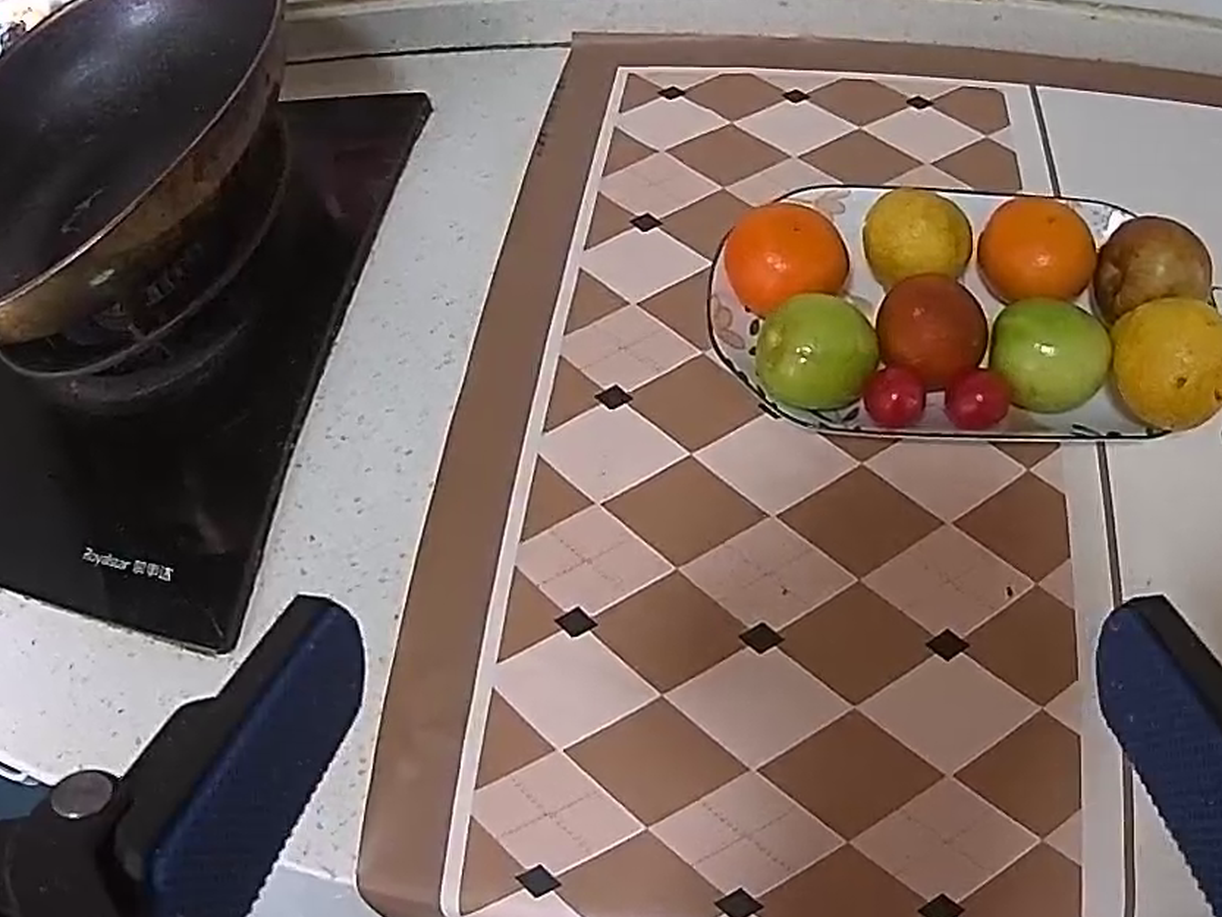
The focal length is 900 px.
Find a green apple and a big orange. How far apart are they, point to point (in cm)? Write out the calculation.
Green apple: at (1049, 345), depth ≈ 40.4 cm
Big orange: at (1032, 247), depth ≈ 44.1 cm
Offset in the image plane ≈ 5.0 cm
Depth offset = 44.1 - 40.4 = 3.7 cm
Distance = √(offset in the image plane² + depth offset²) = √(5.0² + 3.7²) = 6.2 cm
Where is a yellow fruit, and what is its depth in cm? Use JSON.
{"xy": [1171, 352], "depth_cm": 37.2}
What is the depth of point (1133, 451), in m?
0.43
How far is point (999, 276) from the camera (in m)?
0.45
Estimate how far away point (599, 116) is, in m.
0.59
